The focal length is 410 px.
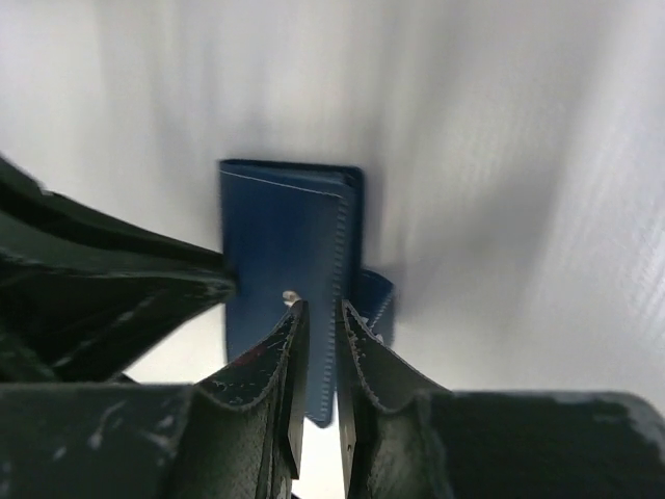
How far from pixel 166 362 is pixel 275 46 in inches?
8.26

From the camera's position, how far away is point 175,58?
19.8 cm

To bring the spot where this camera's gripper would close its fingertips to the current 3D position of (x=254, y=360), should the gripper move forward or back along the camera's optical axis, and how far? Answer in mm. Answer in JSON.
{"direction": "back", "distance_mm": 59}

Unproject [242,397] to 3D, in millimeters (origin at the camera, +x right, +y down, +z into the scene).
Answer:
(-15, 24, 68)

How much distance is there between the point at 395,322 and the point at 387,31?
0.110 meters

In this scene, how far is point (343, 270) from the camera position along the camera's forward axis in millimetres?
155

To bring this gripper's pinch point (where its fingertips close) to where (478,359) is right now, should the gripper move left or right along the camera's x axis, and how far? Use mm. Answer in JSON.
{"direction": "right", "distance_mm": 59}

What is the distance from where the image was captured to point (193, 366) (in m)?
0.256

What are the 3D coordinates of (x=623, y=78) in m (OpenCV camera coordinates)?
(0.080, -0.048, 0.110)

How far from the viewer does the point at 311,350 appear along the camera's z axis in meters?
0.168

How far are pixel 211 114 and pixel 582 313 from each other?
175 mm

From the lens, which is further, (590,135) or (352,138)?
(352,138)

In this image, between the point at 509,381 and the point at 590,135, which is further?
the point at 509,381

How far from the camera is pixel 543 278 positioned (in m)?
0.134

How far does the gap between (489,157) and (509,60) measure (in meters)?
0.029

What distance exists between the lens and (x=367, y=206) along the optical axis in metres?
0.162

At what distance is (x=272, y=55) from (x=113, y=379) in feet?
0.493

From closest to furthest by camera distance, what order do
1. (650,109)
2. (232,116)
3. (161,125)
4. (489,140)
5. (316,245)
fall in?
(650,109)
(489,140)
(316,245)
(232,116)
(161,125)

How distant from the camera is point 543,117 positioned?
0.123 metres

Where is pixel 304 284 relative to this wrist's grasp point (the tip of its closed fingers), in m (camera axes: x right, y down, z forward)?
(-0.007, -0.008, 0.015)

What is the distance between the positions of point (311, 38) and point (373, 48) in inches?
1.09

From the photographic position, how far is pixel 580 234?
0.410 ft

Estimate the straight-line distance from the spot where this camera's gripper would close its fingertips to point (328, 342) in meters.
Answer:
0.021

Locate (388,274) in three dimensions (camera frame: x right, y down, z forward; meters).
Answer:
(0.023, 0.009, 0.165)

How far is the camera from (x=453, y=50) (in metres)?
0.131

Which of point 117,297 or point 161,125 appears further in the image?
point 161,125

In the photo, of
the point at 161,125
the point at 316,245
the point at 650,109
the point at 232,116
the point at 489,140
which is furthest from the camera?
the point at 161,125
